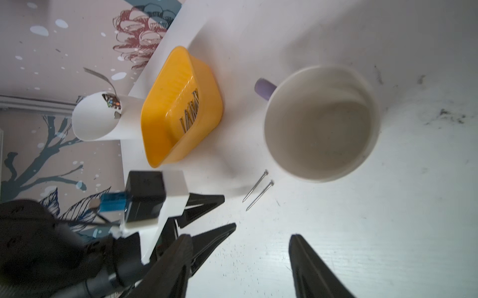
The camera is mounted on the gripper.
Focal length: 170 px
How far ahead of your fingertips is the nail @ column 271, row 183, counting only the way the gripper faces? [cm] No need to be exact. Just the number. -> 15
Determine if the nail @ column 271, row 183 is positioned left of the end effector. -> no
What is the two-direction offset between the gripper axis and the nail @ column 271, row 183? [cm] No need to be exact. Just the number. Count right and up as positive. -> [5, -8]
